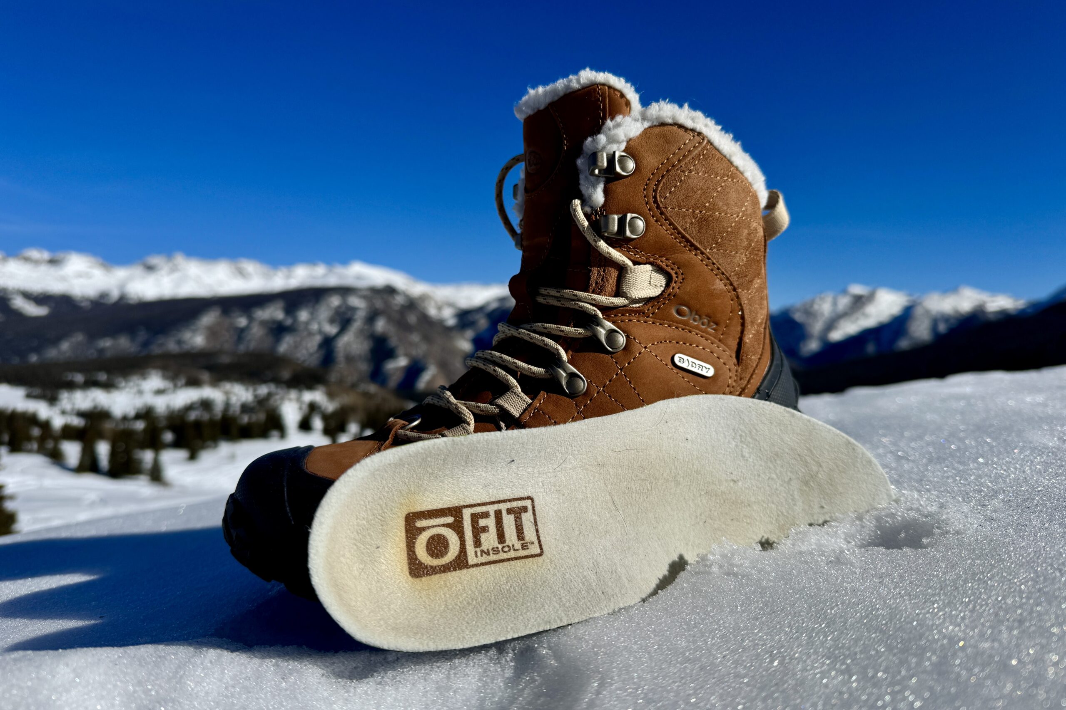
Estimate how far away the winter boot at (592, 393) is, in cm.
31.9
